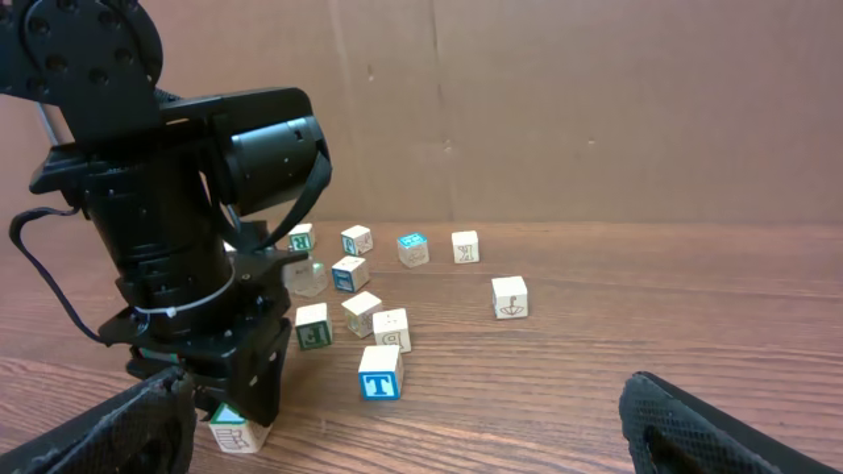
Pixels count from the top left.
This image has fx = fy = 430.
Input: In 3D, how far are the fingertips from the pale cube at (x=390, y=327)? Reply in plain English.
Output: Close to 290 millimetres.
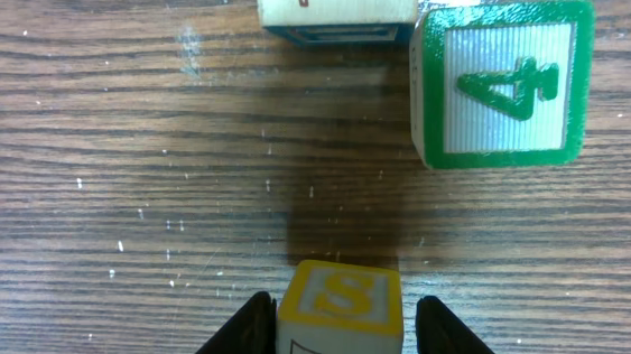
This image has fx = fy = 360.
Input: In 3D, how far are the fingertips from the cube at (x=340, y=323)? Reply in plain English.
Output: Close to 14 millimetres.
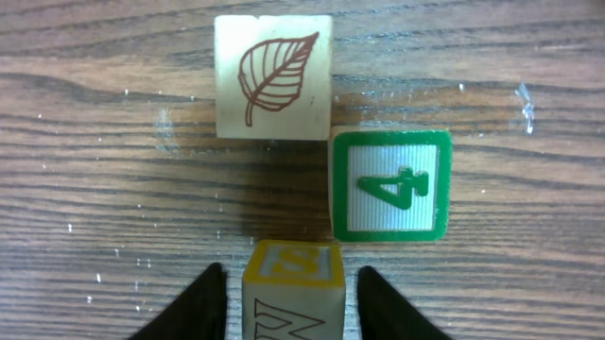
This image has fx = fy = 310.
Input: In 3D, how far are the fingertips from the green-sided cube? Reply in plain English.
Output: Close to 46 millimetres.
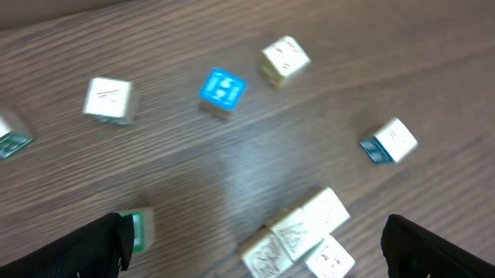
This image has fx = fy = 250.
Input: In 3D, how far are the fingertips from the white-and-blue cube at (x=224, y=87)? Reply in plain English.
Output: Close to 140 millimetres.
